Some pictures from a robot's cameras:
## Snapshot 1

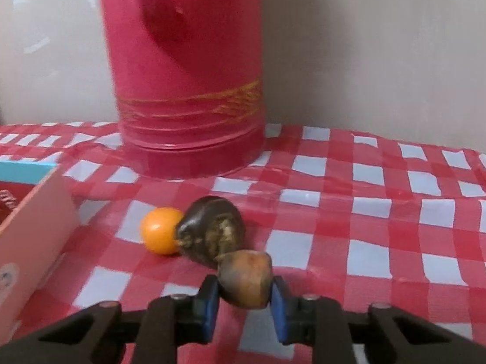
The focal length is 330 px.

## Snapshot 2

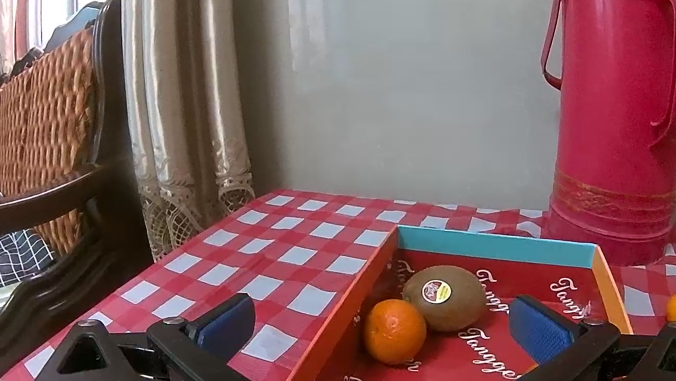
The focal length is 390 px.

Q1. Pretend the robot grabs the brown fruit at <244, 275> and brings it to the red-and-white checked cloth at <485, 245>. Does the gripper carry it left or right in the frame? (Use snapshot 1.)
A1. Right

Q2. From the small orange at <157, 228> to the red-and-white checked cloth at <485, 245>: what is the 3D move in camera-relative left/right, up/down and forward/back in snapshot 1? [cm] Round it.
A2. Right by 25 centimetres, down by 2 centimetres and forward by 0 centimetres

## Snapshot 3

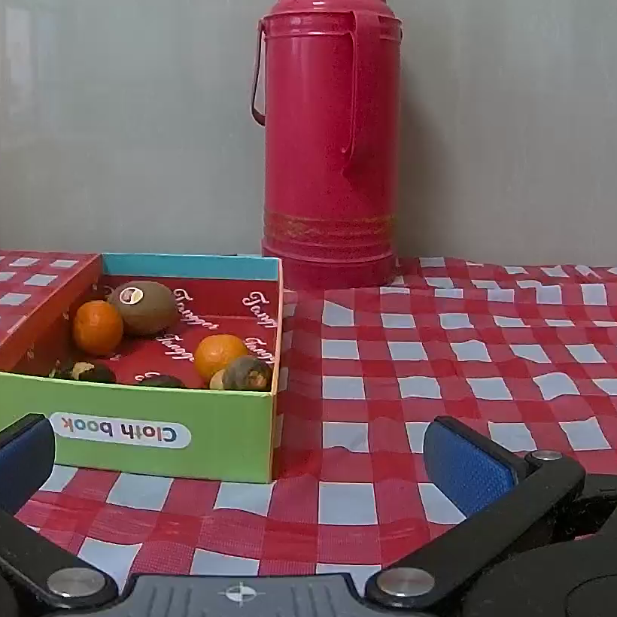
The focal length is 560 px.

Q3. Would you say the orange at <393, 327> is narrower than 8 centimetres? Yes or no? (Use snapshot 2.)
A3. Yes

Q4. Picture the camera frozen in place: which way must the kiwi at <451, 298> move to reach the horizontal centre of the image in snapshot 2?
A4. Left

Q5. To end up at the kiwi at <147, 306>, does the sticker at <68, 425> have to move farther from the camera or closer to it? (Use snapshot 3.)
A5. Farther

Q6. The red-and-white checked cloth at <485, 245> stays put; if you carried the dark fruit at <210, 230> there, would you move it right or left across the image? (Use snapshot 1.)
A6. Right

